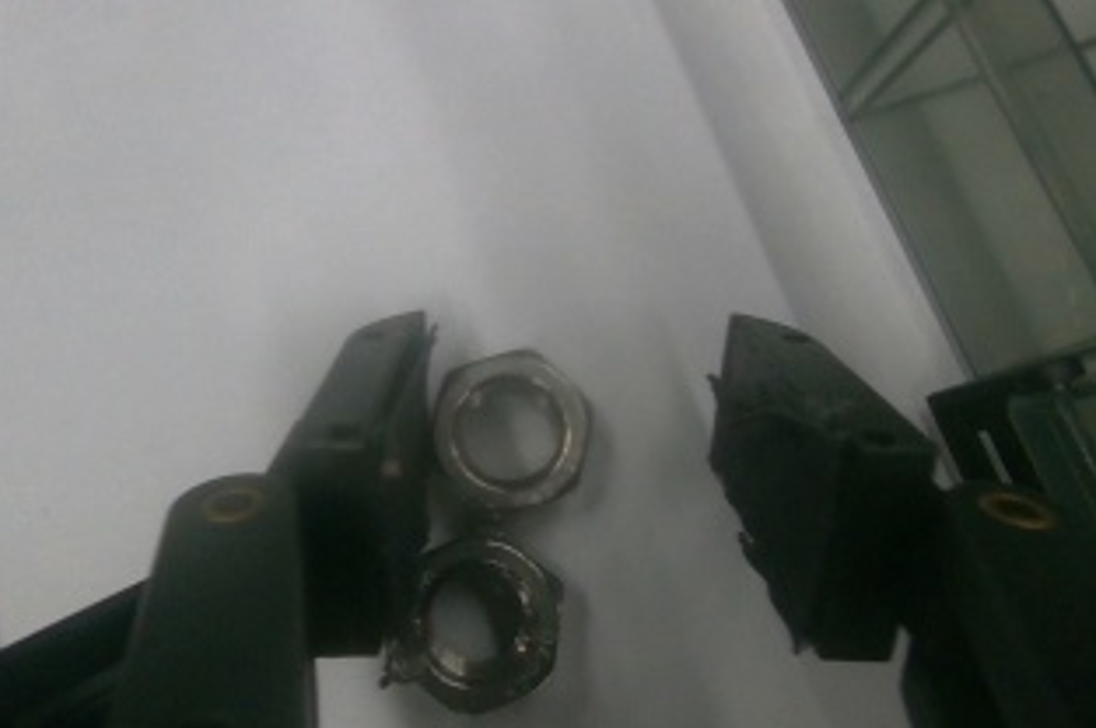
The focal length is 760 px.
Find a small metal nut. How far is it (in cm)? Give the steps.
Location: (512, 369)
Edge pixels: (512, 355), (512, 509)
Span in the image = 509 - 355 = 154 px
Real span ~ 2.1 cm
Distance from the camera = focal length * real span / span in the image = 760 * 2.1 / 154 = 10.4 cm
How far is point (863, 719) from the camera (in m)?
0.10
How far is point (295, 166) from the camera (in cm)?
12.2
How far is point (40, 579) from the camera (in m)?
0.11
